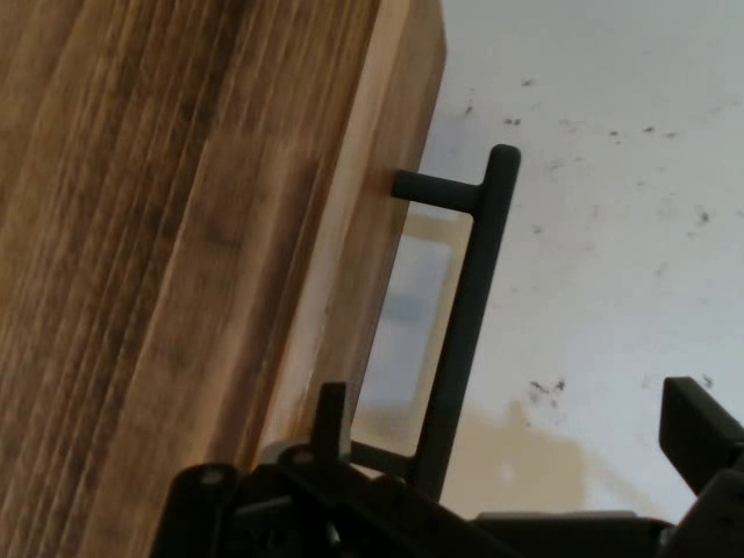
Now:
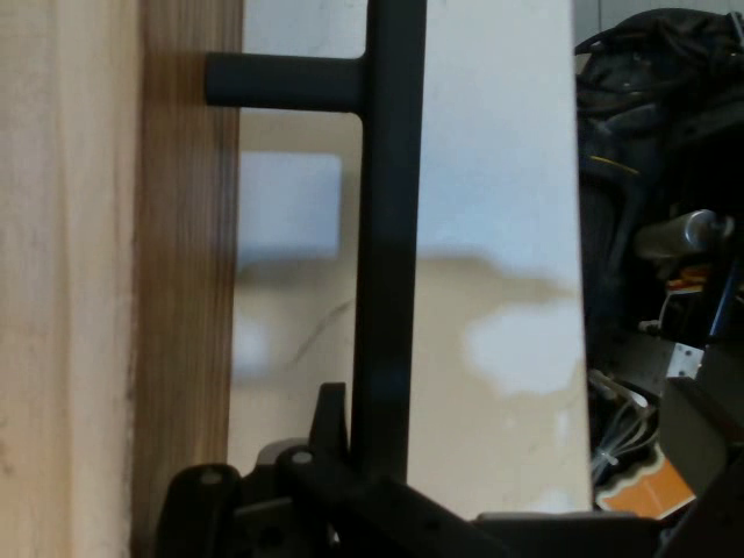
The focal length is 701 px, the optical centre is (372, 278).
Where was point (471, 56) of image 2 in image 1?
out of view
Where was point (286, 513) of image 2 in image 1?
on the gripper
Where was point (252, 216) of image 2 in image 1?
out of view
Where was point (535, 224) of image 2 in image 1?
out of view
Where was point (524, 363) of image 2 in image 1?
out of view
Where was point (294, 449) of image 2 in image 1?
on the gripper
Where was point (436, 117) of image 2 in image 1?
out of view
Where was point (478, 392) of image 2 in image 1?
out of view
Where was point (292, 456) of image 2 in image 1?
on the gripper
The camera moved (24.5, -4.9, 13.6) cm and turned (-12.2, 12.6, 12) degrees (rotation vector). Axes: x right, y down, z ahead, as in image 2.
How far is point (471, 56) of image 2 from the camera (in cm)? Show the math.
Same point in image 1: out of view, so can't triangulate
Depth ≈ 24.8 cm
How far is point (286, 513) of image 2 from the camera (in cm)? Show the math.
Same point in image 1: it moves with the camera, so can't triangulate
Depth ≈ 11.7 cm
